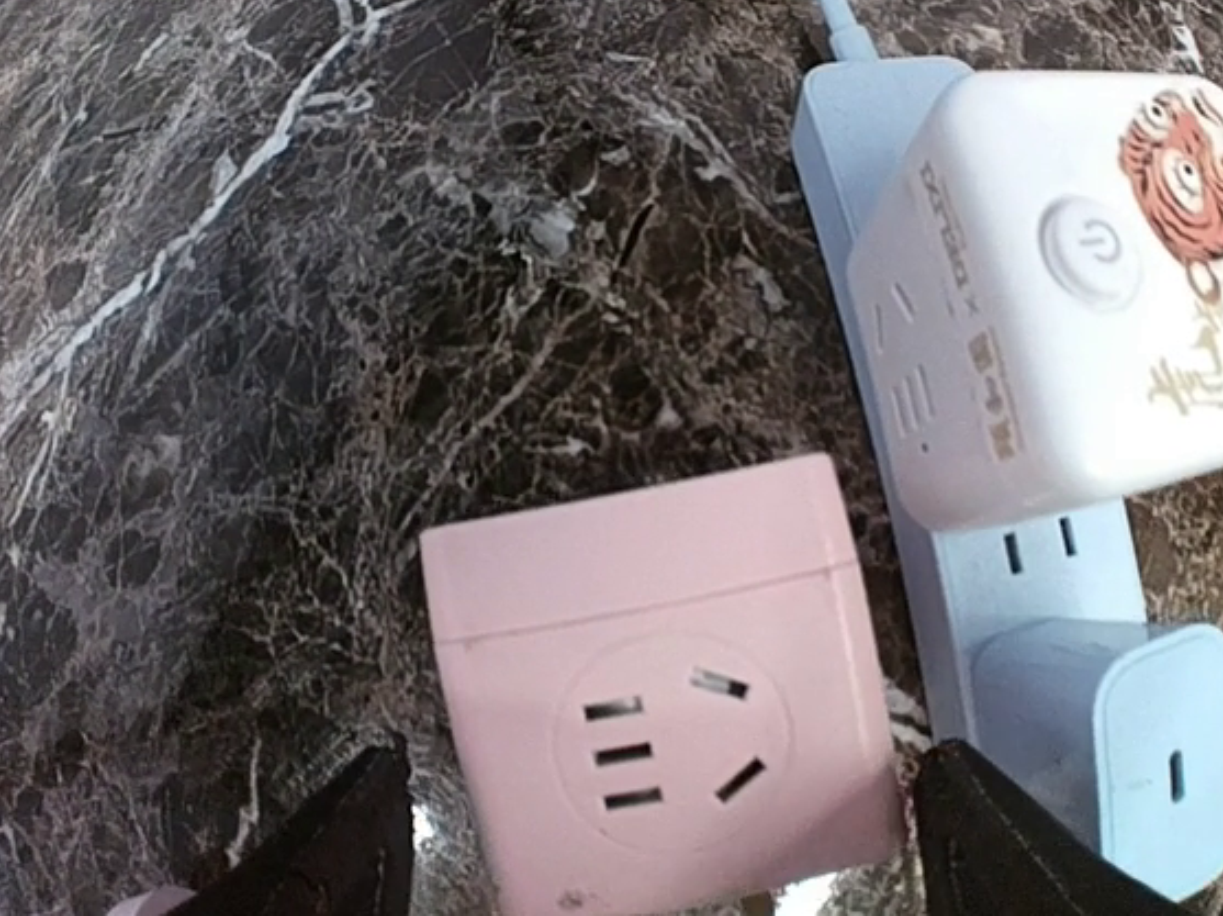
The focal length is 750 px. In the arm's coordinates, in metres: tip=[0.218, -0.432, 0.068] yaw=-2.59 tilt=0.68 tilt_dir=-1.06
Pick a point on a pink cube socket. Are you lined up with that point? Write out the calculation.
Pink cube socket: at (659, 664)
Going straight down, the gripper lands at: (676, 790)
Offset right in the image ≈ -0.002 m
Offset up in the image ≈ 0.019 m
Image right, in the arm's axes = (cos(yaw), sin(yaw)) = (cos(-2.59), sin(-2.59)) = (-0.852, -0.524)
Image up, in the arm's axes = (-sin(yaw), cos(yaw)) = (0.524, -0.852)
Move = offset right × image right + offset up × image up = -0.002 × (-0.852, -0.524) + 0.019 × (0.524, -0.852) = (0.012, -0.015) m
Goal = tip + move = (0.218, -0.432) + (0.012, -0.015) = (0.230, -0.447) m
Length of the move = √(0.012² + (-0.015)²) = 0.019 m
Lined up (within 0.02 m)? 0.019 < 0.02, so yes
